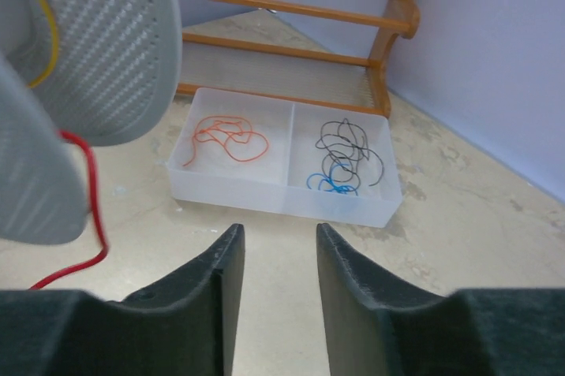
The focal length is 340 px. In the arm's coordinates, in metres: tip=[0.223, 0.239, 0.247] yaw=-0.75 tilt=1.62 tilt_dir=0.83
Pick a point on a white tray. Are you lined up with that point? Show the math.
White tray: pixel (261, 185)
Spot straight below the gripper: (251, 374)
Offset right in the image ≈ -0.002 m
Offset up in the image ≈ 0.192 m
Image right, in the arm's axes = (cos(yaw), sin(yaw)) = (cos(-0.75), sin(-0.75)) = (0.732, -0.682)
Image up, in the arm's axes = (-sin(yaw), cos(yaw)) = (0.682, 0.732)
Move = offset right * image right + offset up * image up = -0.002 * (0.732, -0.682) + 0.192 * (0.682, 0.732) = (0.129, 0.142) m
Goal = tip + move = (0.223, 0.239) + (0.129, 0.142) = (0.352, 0.381) m
Length of the move = sqrt(0.129^2 + 0.142^2) = 0.192 m
Lined up (within 0.02 m)? 0.192 >= 0.02, so no
